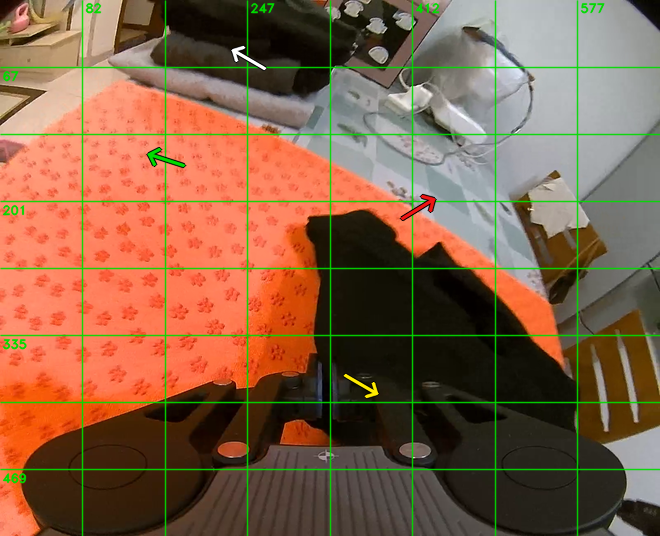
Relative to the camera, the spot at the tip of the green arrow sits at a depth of 25.0 cm.
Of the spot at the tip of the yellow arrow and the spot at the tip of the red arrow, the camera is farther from the spot at the tip of the red arrow.
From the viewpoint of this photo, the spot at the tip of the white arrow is 29.2 cm away.
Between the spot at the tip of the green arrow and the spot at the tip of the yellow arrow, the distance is 29.8 cm.
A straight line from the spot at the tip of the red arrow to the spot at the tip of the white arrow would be 36.1 cm long.
